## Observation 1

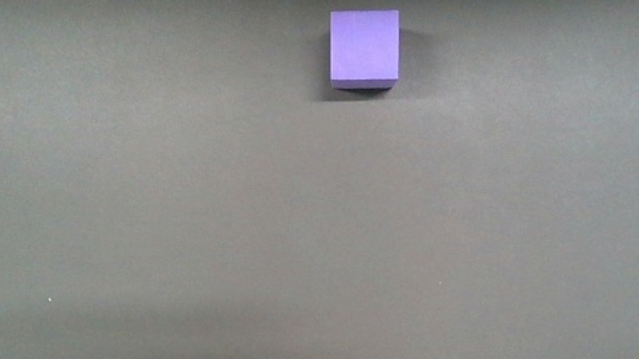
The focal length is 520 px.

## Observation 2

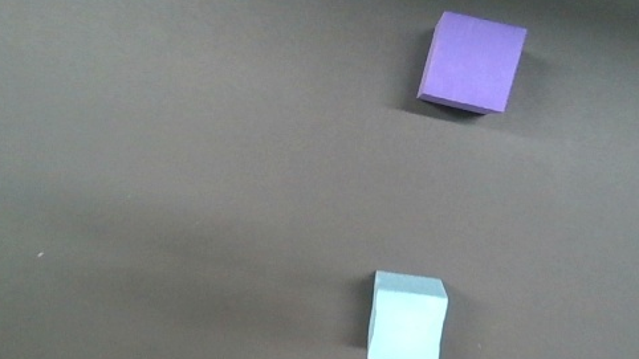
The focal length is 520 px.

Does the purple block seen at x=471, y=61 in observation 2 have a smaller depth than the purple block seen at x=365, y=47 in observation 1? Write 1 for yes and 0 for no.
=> 1
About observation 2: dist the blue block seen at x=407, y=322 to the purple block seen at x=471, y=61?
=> 7.9in
